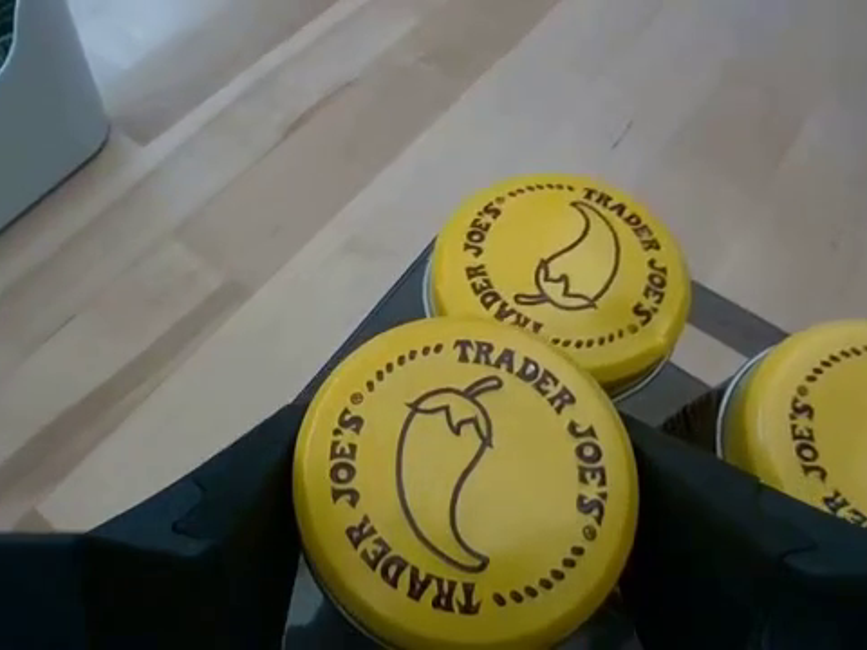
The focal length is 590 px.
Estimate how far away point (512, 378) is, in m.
0.086
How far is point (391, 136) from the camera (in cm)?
27.2
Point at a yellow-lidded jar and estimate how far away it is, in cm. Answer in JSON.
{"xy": [837, 407], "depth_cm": 9.7}
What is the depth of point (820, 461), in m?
0.094
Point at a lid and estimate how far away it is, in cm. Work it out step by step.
Location: (468, 488)
Edge pixels: (295, 482), (636, 482)
Size in the image = 636 − 295 = 341 px
True size ≈ 4.6 cm
Depth = focal length × true size ÷ size in the image = 590 × 4.6 ÷ 341 = 8.0 cm
